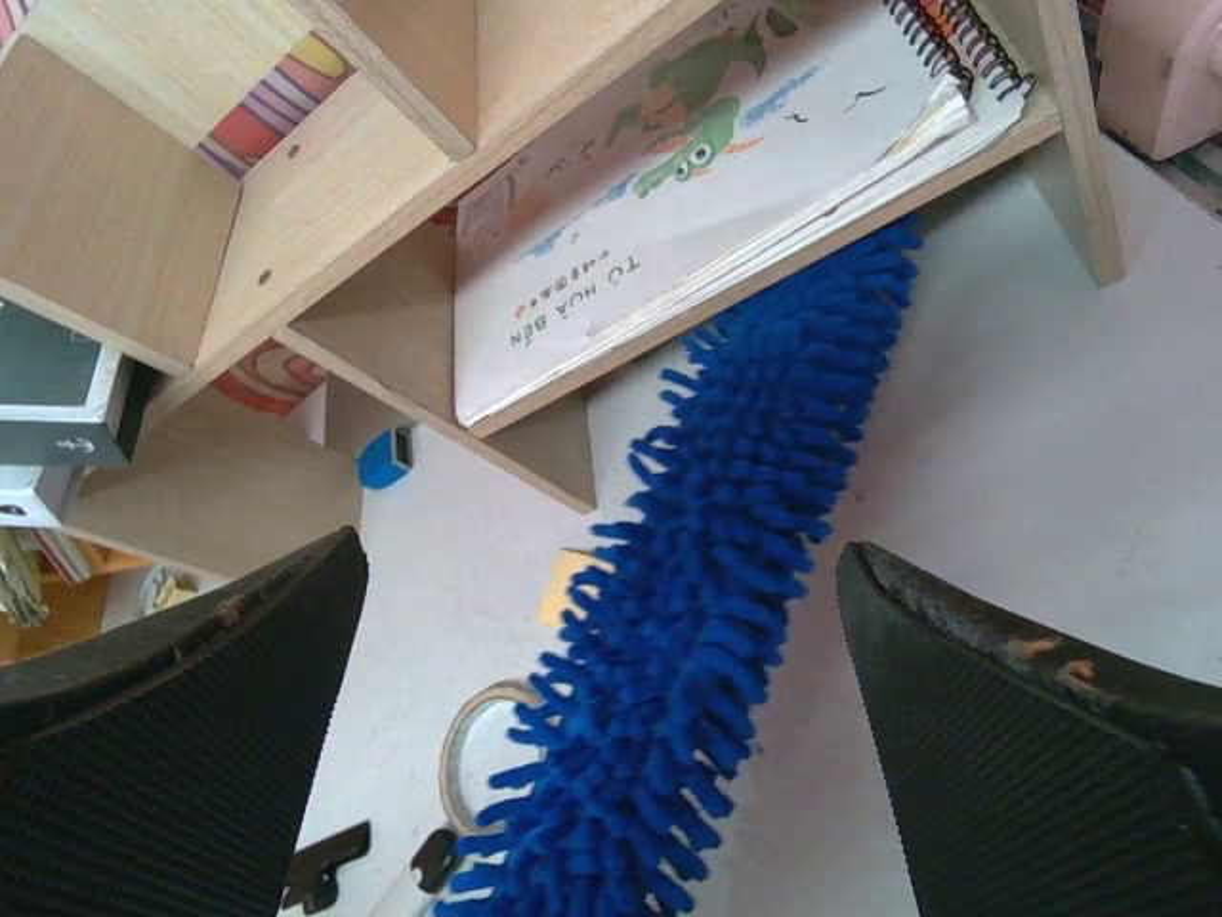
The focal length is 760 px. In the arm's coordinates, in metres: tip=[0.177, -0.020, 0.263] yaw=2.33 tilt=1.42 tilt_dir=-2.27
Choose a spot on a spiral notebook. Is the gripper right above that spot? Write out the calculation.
Spiral notebook: at (787, 115)
Where the gripper would land: (944, 741)
Gap right in the picture ≈ 0.016 m (measured in the arm's xy plane; from this camera angle, the point appears left of the landing spot)
Gap up in the picture ≈ 0.254 m
Picture right, in the arm's axes = (cos(yaw), sin(yaw)) = (cos(2.33), sin(2.33)) = (-0.688, 0.725)
Picture up, in the arm's axes = (-sin(yaw), cos(yaw)) = (-0.725, -0.688)
Move = gap right × picture right + gap up × picture up = 0.016 × (-0.688, 0.725) + 0.254 × (-0.725, -0.688) = (-0.195, -0.163) m
Target = tip + move = (0.177, -0.020) + (-0.195, -0.163) = (-0.018, -0.183) m
Length of the move = √((-0.195)² + (-0.163)²) = 0.254 m
Lined up (within 0.02 m)? 0.254 ≥ 0.02, so no
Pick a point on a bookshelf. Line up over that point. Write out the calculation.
Bookshelf: at (329, 262)
Where the gripper would land: (944, 741)
Gap right in the picture ≈ -0.151 m
Gap up in the picture ≈ 0.169 m
Picture right, in the arm's axes = (cos(yaw), sin(yaw)) = (cos(2.33), sin(2.33)) = (-0.688, 0.725)
Picture up, in the arm's axes = (-sin(yaw), cos(yaw)) = (-0.725, -0.688)
Move = gap right × picture right + gap up × picture up = -0.151 × (-0.688, 0.725) + 0.169 × (-0.725, -0.688) = (-0.019, -0.226) m
Target = tip + move = (0.177, -0.020) + (-0.019, -0.226) = (0.158, -0.246) m
Length of the move = √((-0.019)² + (-0.226)²) = 0.227 m
Lined up already (within 0.02 m)? 0.227 ≥ 0.02, so no
